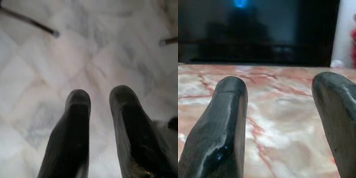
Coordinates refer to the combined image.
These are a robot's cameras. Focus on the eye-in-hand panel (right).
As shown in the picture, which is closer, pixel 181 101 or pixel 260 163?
pixel 260 163

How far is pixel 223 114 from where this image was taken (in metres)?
0.065

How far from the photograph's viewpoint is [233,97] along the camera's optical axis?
7.5 centimetres

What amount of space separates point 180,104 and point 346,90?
1.441 feet

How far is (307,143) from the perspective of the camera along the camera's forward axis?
0.328 meters

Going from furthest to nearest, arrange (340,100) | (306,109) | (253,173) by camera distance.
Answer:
1. (306,109)
2. (253,173)
3. (340,100)

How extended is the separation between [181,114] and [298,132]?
23.7 cm

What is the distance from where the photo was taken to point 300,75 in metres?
0.734

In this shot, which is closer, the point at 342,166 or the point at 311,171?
the point at 342,166

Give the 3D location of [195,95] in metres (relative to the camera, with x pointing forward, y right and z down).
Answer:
(0.506, -0.182, 0.016)

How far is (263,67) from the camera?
83.7 cm

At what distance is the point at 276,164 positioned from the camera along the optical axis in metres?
0.276

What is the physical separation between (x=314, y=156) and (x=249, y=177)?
0.103 meters

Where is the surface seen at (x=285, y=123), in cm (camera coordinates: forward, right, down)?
(39.0, 3.5, 6.7)

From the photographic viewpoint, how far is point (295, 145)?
320 mm

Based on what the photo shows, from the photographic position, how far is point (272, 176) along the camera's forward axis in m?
0.254
